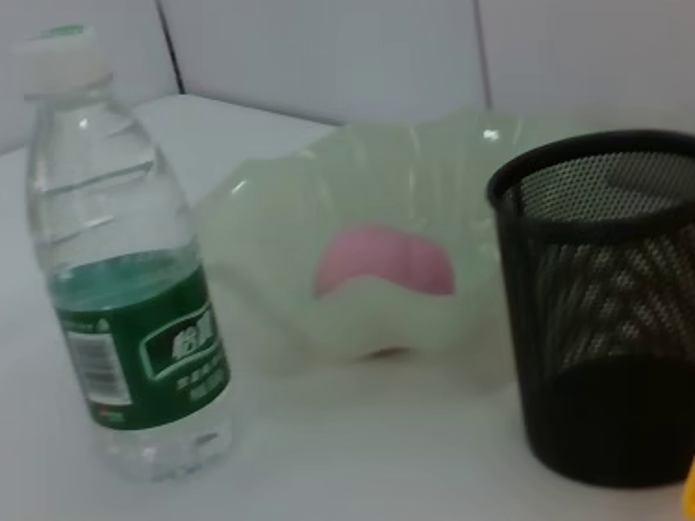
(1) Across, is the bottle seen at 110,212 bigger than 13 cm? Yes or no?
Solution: No
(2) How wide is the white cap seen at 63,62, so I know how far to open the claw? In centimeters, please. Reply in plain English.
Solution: A gripper closing on the white cap seen at 63,62 needs an opening of about 2.8 cm.
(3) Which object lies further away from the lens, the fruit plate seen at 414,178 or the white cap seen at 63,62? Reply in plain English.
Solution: Depth comparison of the fruit plate seen at 414,178 and the white cap seen at 63,62: the farther is the fruit plate.
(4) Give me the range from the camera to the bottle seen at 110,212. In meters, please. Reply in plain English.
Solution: The distance from the camera to the bottle seen at 110,212 is 0.412 m.
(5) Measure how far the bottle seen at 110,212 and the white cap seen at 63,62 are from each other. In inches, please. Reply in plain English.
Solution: A straight line from the bottle seen at 110,212 to the white cap seen at 63,62 would be 2.2 in long.
